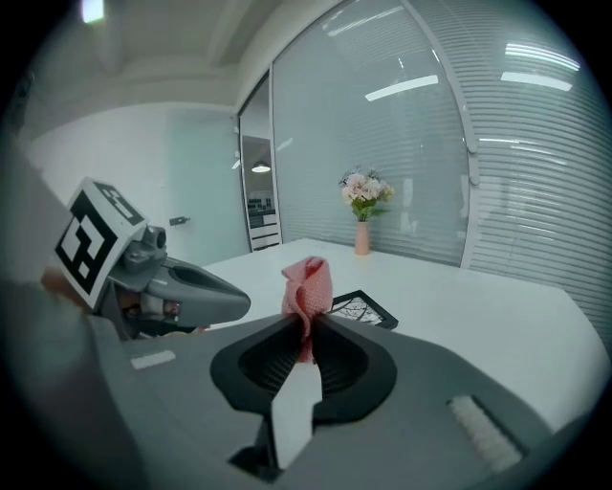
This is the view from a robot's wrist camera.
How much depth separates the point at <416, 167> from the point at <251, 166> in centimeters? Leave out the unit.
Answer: 154.8
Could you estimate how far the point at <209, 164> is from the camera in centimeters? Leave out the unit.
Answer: 143.9
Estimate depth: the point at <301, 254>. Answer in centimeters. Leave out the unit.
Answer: 60.3
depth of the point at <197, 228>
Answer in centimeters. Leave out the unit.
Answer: 144.7
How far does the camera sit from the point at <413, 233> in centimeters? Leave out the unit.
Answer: 46.0
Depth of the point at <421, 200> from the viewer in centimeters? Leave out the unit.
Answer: 41.5
